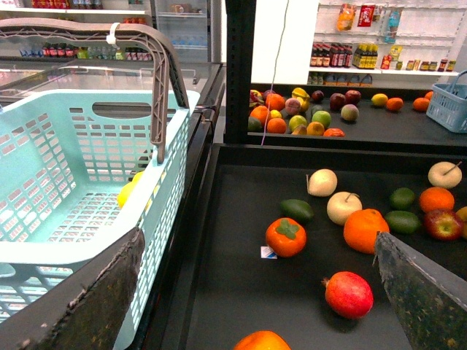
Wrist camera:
Q1. Looking at the picture, what's the actual width of the pomegranate near x=349, y=294? Reply in plain English.
A1. My estimate is 76 mm.

Q2. Check which of the lemon near x=380, y=98 and the pale green basket near x=68, y=158 is farther from the camera. Reply in plain English.
A2. The lemon is farther.

Q3. If you measured from the camera, would the pomegranate near x=349, y=294 or the handle near x=80, y=34 be closer? Reply in plain English.
A3. The handle is closer to the camera.

